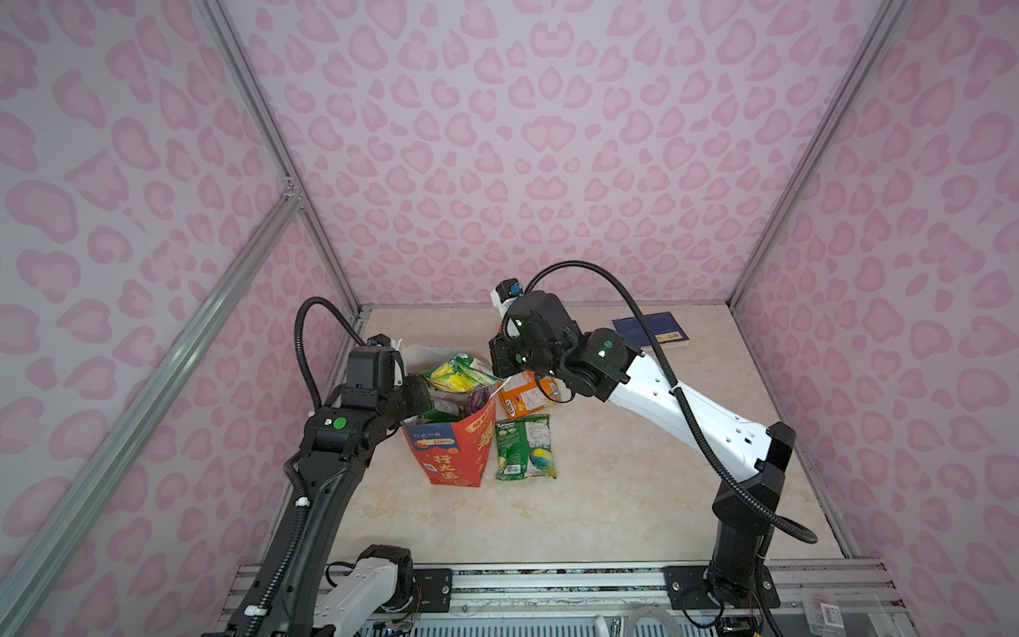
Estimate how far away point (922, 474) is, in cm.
70.3
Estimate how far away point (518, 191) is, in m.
0.990
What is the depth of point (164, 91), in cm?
62.4
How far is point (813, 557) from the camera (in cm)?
78.5
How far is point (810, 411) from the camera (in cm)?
97.0
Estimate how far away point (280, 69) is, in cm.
77.7
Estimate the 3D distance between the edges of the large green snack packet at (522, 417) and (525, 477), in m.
0.140
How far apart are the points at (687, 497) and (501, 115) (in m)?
0.919
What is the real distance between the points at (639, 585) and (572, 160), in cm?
91.7
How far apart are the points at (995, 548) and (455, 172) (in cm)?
117.7
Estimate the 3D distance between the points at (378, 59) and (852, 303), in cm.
108.8
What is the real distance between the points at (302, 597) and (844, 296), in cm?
110.6
